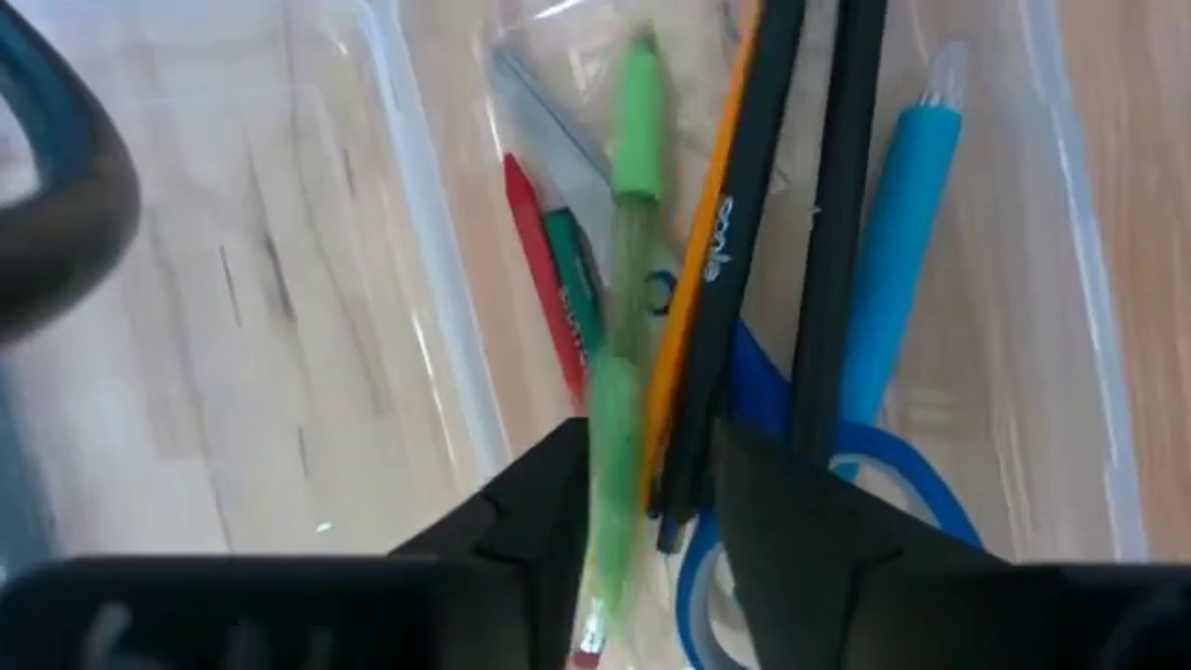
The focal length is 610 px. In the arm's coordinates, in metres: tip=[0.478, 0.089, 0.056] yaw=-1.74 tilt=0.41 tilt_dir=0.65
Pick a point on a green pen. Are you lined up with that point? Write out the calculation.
Green pen: pixel (624, 280)
Going straight down, the gripper lands at: (680, 418)
Gap right in the image ≈ -0.017 m
Gap up in the image ≈ 0.031 m
Image right, in the arm's axes = (cos(yaw), sin(yaw)) = (cos(-1.74), sin(-1.74)) = (-0.168, -0.986)
Image up, in the arm's axes = (-sin(yaw), cos(yaw)) = (0.986, -0.168)
Move = gap right · image right + gap up · image up = -0.017 · (-0.168, -0.986) + 0.031 · (0.986, -0.168) = (0.033, 0.012) m
New position = tip + move = (0.478, 0.089) + (0.033, 0.012) = (0.511, 0.101) m
Length of the move = √(0.033² + 0.012²) = 0.035 m
Lined up (within 0.02 m)? 0.035 ≥ 0.02, so no
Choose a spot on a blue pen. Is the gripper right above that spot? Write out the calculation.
Blue pen: pixel (903, 252)
Going straight down, the gripper lands at: (680, 418)
Gap right in the image ≈ 0.047 m
Gap up in the image ≈ 0.036 m
Image right, in the arm's axes = (cos(yaw), sin(yaw)) = (cos(-1.74), sin(-1.74)) = (-0.168, -0.986)
Image up, in the arm's axes = (-sin(yaw), cos(yaw)) = (0.986, -0.168)
Move = gap right · image right + gap up · image up = 0.047 · (-0.168, -0.986) + 0.036 · (0.986, -0.168) = (0.028, -0.052) m
New position = tip + move = (0.478, 0.089) + (0.028, -0.052) = (0.506, 0.037) m
Length of the move = √(0.028² + (-0.052)²) = 0.059 m
Lined up (within 0.02 m)? 0.059 ≥ 0.02, so no
